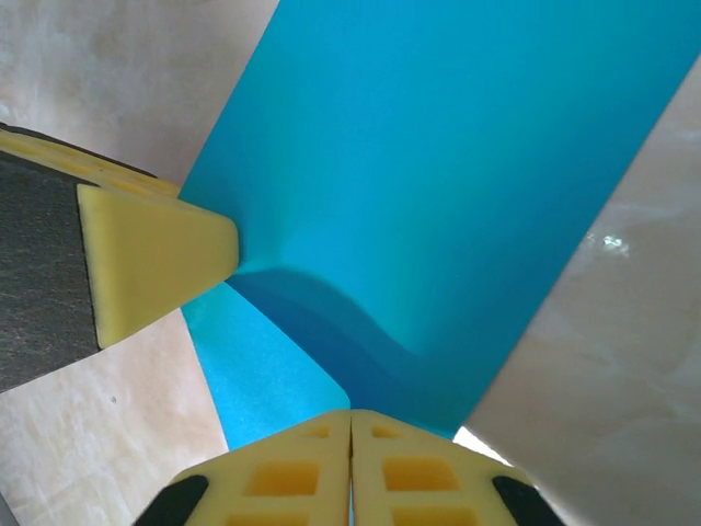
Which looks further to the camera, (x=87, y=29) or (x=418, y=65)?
(x=87, y=29)

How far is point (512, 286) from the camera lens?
0.088 m

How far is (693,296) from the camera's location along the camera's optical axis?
0.233 ft

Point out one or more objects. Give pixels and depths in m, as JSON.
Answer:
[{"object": "sheet", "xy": [438, 164], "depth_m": 0.095}]

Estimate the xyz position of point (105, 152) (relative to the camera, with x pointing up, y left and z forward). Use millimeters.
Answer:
(49, 106, 184)

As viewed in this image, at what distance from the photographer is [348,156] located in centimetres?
10.8

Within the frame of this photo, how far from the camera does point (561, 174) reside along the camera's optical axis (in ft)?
0.266

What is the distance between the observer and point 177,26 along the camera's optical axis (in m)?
0.146

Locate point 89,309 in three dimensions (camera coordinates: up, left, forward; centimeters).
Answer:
(-0.8, 4.8, 7.8)

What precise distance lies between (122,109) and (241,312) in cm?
10.4

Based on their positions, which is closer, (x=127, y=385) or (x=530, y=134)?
(x=530, y=134)

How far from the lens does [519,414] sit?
90 mm

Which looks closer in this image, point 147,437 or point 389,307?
point 389,307

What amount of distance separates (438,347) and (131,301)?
6.6 centimetres

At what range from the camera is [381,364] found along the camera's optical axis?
4.26 inches

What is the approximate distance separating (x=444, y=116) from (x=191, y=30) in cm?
9.9

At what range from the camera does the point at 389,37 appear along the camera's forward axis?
9.9 cm
